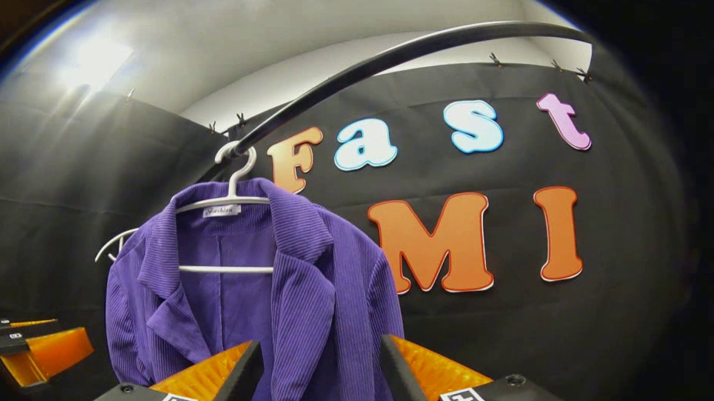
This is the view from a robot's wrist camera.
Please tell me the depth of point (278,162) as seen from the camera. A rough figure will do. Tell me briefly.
Approximately 1092 mm.
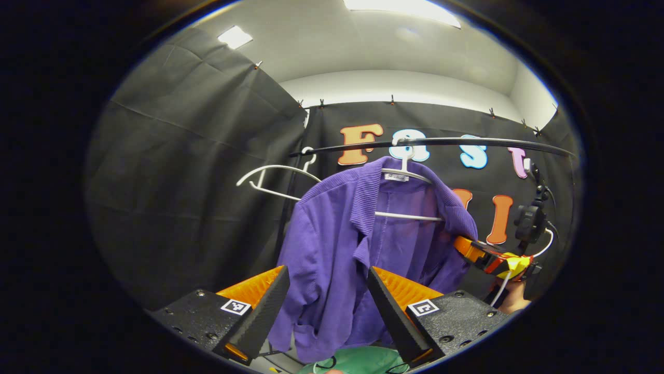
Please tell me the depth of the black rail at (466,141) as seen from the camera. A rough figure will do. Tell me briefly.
Approximately 227 mm.
